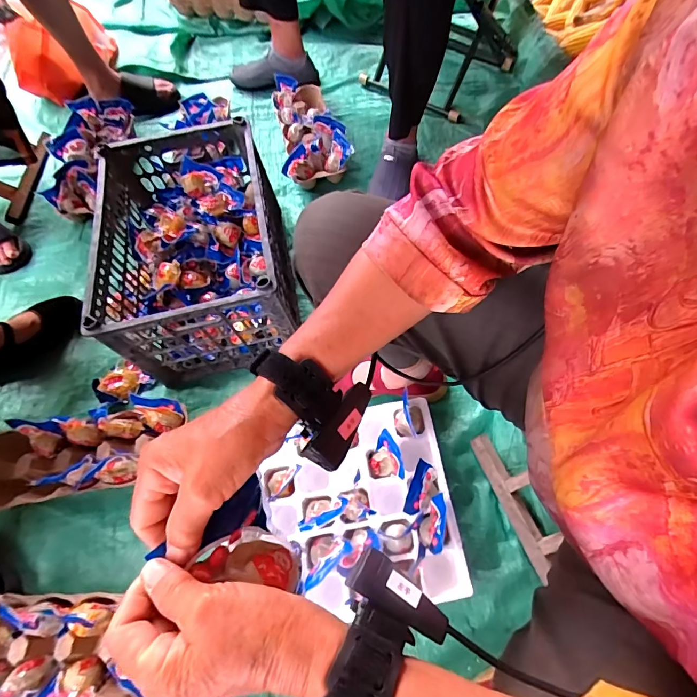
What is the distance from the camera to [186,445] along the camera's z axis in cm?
27.2

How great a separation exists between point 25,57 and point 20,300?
3.108 feet

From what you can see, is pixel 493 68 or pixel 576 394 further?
pixel 493 68

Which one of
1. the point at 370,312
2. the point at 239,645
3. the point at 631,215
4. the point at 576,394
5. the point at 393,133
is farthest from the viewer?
the point at 393,133

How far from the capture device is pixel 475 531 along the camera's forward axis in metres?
0.685

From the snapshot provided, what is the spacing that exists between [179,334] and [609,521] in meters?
0.720

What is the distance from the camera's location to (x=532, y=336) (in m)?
0.378

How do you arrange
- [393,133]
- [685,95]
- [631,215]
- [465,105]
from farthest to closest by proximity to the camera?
1. [465,105]
2. [393,133]
3. [631,215]
4. [685,95]

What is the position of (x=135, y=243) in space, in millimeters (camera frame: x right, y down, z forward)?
(-458, -229, 922)

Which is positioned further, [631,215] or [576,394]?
[576,394]

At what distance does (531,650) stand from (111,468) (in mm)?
736

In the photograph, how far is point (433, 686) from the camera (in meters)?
0.219

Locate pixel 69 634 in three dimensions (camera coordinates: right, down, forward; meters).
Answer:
(-0.441, 0.458, 0.679)

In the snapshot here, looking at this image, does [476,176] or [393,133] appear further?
[393,133]

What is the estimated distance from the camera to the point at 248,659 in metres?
0.220

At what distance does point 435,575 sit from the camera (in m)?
0.642

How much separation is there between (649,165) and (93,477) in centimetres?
91.9

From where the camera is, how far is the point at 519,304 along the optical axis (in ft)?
1.219

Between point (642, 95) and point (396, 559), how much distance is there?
654 mm

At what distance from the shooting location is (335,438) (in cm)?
30.9

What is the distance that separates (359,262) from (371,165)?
41.48 inches

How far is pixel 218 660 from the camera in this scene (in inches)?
8.67

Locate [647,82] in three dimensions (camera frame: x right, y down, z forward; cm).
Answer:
(12.9, -11.4, 16.1)
